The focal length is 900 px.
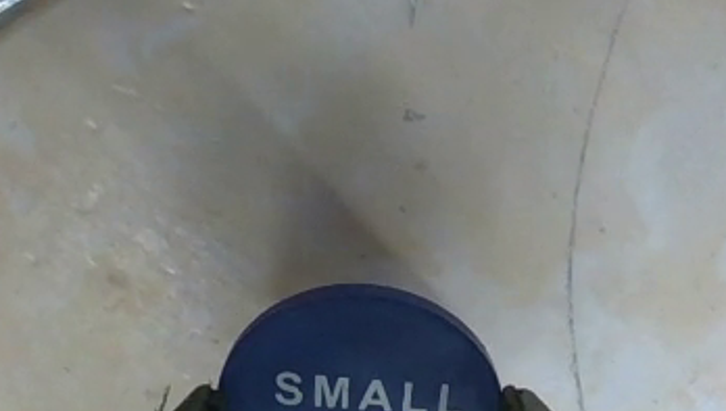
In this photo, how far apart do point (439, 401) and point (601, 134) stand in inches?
2.10

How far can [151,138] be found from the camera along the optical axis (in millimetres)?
158

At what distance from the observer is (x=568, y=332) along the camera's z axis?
17.0cm

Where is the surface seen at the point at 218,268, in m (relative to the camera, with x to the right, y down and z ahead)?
(-0.027, 0.012, 0.167)

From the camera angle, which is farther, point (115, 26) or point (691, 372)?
point (691, 372)

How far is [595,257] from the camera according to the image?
6.44 inches

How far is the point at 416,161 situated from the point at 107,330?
0.069 meters

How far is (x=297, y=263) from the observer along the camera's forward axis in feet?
0.546

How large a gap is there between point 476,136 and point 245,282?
50 mm

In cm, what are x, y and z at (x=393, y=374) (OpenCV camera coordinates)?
(0.5, 2.7, 14.0)

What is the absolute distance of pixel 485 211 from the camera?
161 mm

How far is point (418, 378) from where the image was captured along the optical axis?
140 millimetres

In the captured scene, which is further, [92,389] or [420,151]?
[92,389]

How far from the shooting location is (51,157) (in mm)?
160

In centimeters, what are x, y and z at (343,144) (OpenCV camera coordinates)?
(-0.3, -1.0, 15.7)

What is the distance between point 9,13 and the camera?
14.4cm

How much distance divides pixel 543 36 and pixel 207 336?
0.083 m

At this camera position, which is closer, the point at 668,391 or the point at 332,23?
the point at 332,23

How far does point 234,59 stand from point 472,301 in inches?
2.41

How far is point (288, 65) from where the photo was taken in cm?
15.2

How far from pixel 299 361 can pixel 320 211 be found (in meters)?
0.032
